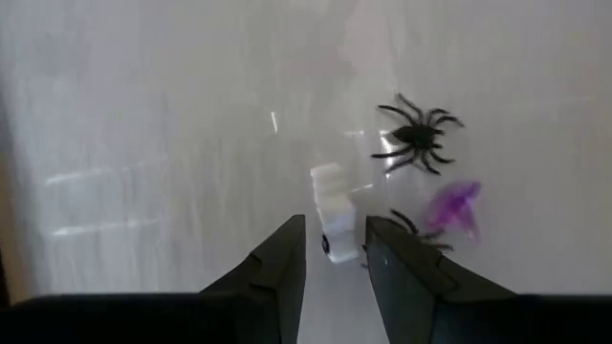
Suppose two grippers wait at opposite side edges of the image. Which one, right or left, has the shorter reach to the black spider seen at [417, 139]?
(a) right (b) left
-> (a) right
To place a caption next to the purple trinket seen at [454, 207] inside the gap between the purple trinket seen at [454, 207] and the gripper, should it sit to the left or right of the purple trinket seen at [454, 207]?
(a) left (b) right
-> (a) left
